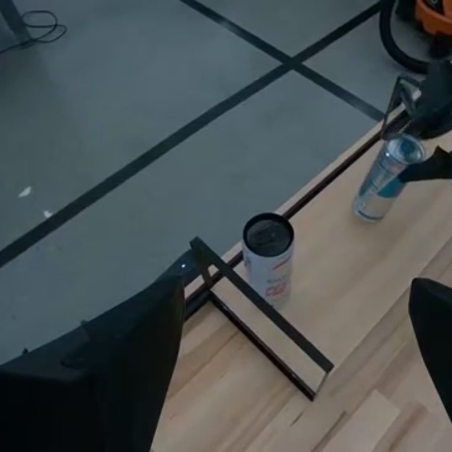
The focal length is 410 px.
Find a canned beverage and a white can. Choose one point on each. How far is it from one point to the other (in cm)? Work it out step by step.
Canned beverage: pixel (401, 155), depth ≈ 50.2 cm
White can: pixel (266, 230), depth ≈ 43.6 cm
Gap across the image ≈ 19.0 cm
Depth gap = 50.2 - 43.6 = 6.6 cm
Straight-line distance = √(gap across the image² + depth gap²) = √(19.0² + 6.6²) = 20.1 cm
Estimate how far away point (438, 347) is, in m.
0.09
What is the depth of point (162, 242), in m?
1.62
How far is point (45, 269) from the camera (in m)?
1.55
